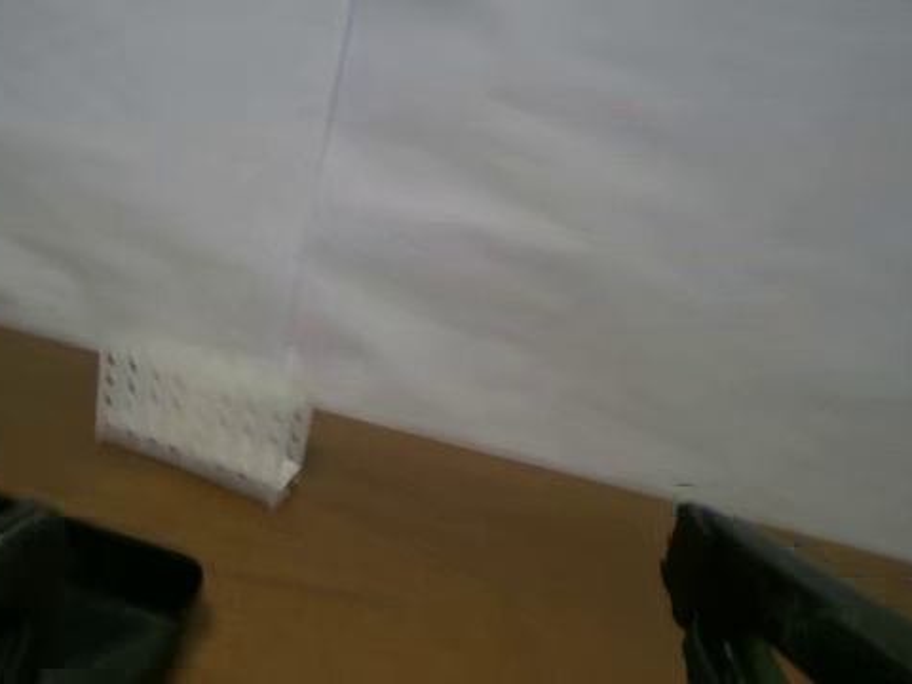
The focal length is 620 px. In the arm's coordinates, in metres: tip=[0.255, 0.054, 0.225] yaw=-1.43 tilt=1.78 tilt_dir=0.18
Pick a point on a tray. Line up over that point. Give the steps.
Tray: at (122, 561)
Spot straight below the gripper: below the picture
Offset right in the picture: about -0.114 m
Offset up in the picture: about 0.228 m
Picture right, in the arm's axes = (cos(yaw), sin(yaw)) = (cos(-1.43), sin(-1.43)) = (0.140, -0.990)
Picture up, in the arm's axes = (-sin(yaw), cos(yaw)) = (0.990, 0.140)
Move = offset right * picture right + offset up * picture up = -0.114 * (0.140, -0.990) + 0.228 * (0.990, 0.140) = (0.210, 0.145) m
Target = tip + move = (0.255, 0.054) + (0.210, 0.145) = (0.465, 0.199) m
Length of the move = sqrt(0.210^2 + 0.145^2) = 0.255 m
Already lined up (within 0.02 m)? 0.255 >= 0.02, so no
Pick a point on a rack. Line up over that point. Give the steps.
Rack: at (202, 418)
Spot straight below the gripper: below the picture
Offset right in the picture: about -0.110 m
Offset up in the picture: about 0.377 m
Picture right, in the arm's axes = (cos(yaw), sin(yaw)) = (cos(-1.43), sin(-1.43)) = (0.140, -0.990)
Picture up, in the arm's axes = (-sin(yaw), cos(yaw)) = (0.990, 0.140)
Move = offset right * picture right + offset up * picture up = -0.110 * (0.140, -0.990) + 0.377 * (0.990, 0.140) = (0.358, 0.162) m
Target = tip + move = (0.255, 0.054) + (0.358, 0.162) = (0.613, 0.216) m
Length of the move = sqrt(0.358^2 + 0.162^2) = 0.393 m
Already lined up (within 0.02 m)? 0.393 >= 0.02, so no
